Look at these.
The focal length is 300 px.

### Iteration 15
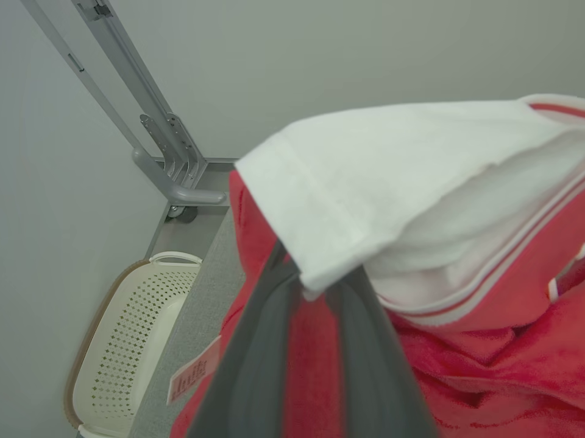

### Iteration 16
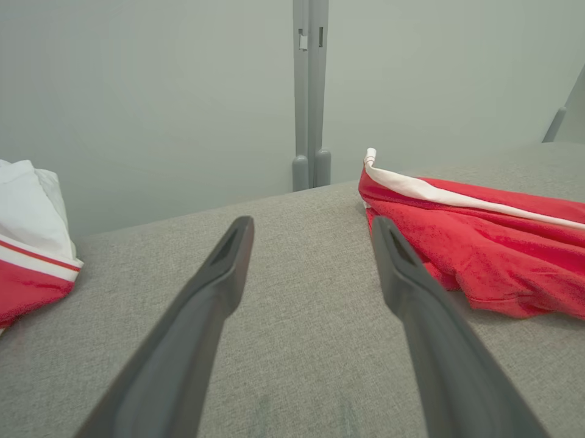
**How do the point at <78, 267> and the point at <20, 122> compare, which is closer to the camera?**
the point at <78, 267>

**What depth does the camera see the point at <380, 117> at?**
668 millimeters

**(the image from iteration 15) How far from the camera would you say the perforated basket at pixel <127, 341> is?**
556 millimeters

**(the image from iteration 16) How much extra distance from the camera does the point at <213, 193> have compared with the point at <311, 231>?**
340 millimeters

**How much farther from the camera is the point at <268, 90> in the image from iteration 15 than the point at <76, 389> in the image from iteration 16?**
414 millimeters

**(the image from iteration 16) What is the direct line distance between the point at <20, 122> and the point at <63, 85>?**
86 millimeters

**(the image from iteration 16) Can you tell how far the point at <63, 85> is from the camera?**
418 millimeters

